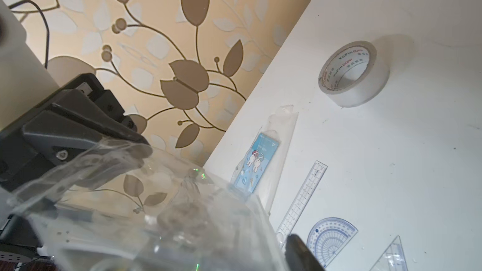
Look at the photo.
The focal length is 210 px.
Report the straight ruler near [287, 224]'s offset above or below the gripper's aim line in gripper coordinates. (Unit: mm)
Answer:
225mm down
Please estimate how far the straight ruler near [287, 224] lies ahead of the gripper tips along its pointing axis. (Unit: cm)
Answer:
~21.0cm
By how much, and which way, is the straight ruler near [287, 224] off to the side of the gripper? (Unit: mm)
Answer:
123mm right
